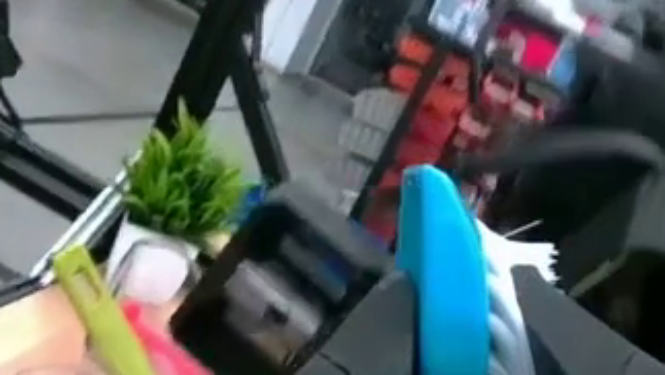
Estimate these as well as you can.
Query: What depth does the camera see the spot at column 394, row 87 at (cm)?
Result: 253.4 centimeters
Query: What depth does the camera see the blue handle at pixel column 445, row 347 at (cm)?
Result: 8.0 centimeters
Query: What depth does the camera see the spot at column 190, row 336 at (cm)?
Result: 18.5 centimeters
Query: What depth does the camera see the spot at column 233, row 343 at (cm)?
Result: 18.4 centimeters
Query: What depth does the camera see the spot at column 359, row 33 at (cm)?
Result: 468.5 centimeters
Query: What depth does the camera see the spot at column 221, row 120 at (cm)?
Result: 61.5 centimeters
